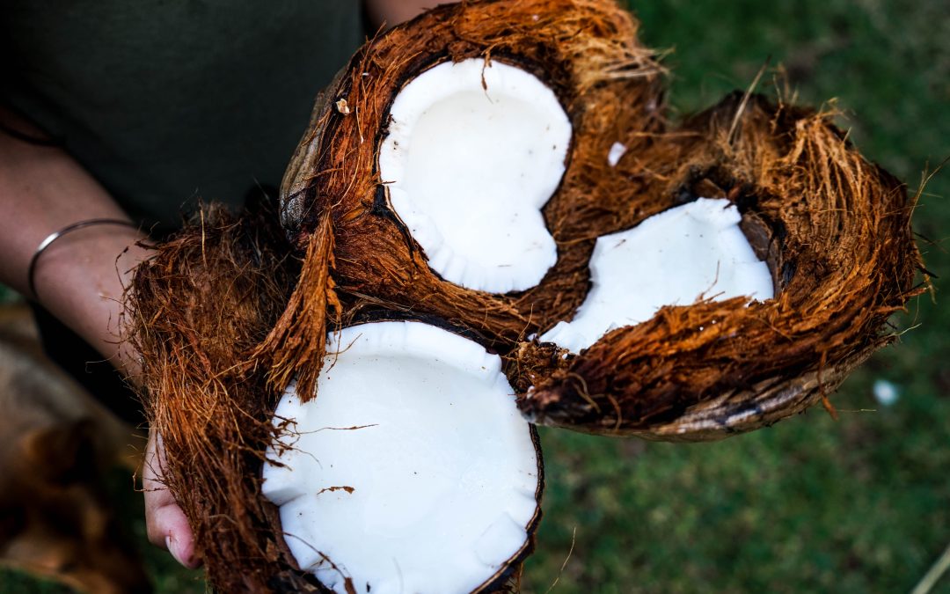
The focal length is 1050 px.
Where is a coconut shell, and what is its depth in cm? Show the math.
Location: (733, 339)
Edges: (604, 432), (869, 165)
Apparent size = sqrt((869 - 604)^2 + (432 - 165)^2) = 376 px
Real size: about 15.6 cm
Depth = focal length * real size / apparent size = 1050 * 15.6 / 376 = 43.6 cm
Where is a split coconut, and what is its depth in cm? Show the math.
Location: (406, 465)
Edges: (349, 329), (458, 591)
Apparent size = sqrt((458 - 349)^2 + (591 - 329)^2) = 284 px
Real size: about 11.9 cm
Depth = focal length * real size / apparent size = 1050 * 11.9 / 284 = 44.0 cm
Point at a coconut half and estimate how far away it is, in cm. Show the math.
Location: (476, 170)
Edges: (463, 60), (495, 292)
Apparent size = sqrt((495 - 463)^2 + (292 - 60)^2) = 234 px
Real size: about 10.6 cm
Depth = focal length * real size / apparent size = 1050 * 10.6 / 234 = 47.6 cm
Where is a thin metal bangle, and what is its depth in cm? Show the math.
Location: (60, 235)
Edges: (26, 270), (130, 221)
Apparent size = sqrt((130 - 26)^2 + (270 - 221)^2) = 115 px
Real size: about 5.3 cm
Depth = focal length * real size / apparent size = 1050 * 5.3 / 115 = 48.4 cm
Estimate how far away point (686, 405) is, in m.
0.41
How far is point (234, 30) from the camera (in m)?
0.48
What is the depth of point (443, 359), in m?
0.44
